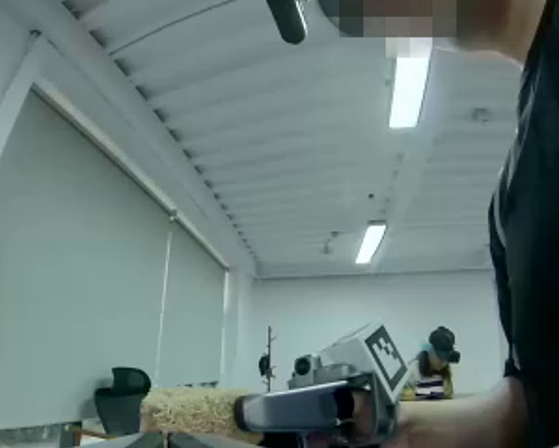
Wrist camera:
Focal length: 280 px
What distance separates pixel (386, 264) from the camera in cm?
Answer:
533
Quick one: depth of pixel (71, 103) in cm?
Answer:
164
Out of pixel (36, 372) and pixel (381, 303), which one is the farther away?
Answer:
pixel (381, 303)
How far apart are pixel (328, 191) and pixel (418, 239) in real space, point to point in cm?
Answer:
191
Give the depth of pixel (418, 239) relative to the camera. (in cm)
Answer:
465
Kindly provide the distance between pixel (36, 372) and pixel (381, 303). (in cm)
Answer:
516
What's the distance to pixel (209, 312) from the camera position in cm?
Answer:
373
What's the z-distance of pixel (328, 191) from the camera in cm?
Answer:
373
